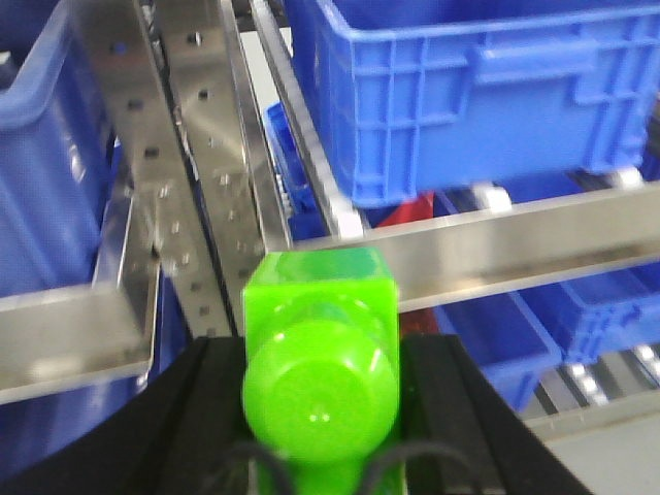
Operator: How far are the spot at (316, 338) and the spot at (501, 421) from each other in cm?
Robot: 3.3
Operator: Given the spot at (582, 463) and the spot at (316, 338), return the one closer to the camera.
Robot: spot at (316, 338)
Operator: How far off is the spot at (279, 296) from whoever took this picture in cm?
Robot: 10.3
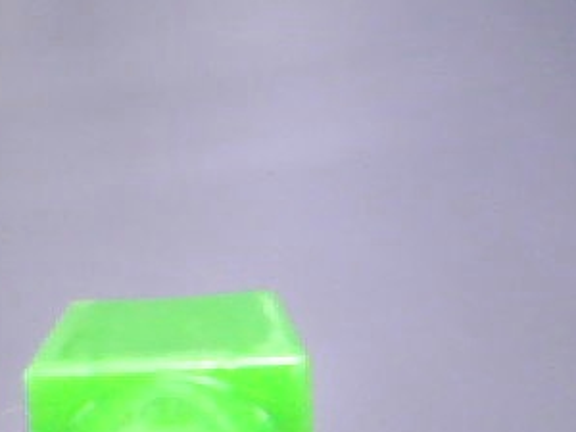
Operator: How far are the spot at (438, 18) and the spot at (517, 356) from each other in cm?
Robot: 94.3
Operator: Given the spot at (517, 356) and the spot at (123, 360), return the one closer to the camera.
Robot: spot at (123, 360)
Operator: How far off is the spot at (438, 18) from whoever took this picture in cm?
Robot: 221.1
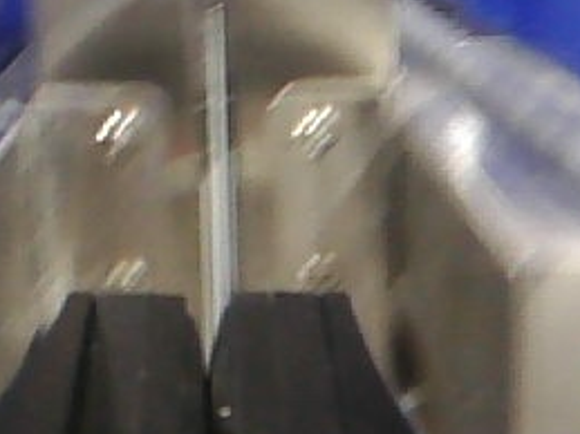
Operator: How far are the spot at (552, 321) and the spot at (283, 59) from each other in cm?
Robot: 13.1
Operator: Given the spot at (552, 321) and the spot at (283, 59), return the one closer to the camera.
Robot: spot at (552, 321)
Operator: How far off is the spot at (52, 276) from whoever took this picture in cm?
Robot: 32.4
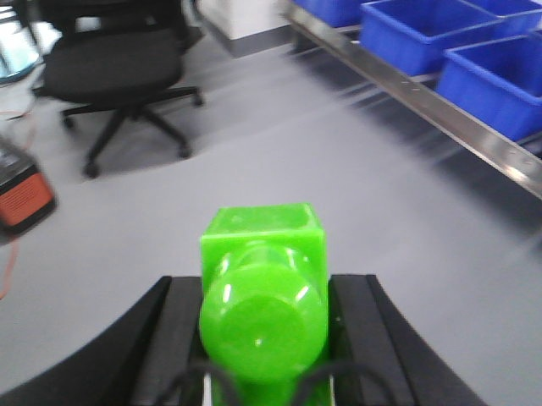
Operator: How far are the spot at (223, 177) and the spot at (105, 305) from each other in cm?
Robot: 65.0
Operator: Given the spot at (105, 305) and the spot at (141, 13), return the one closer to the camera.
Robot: spot at (105, 305)
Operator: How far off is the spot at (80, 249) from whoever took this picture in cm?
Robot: 145.8
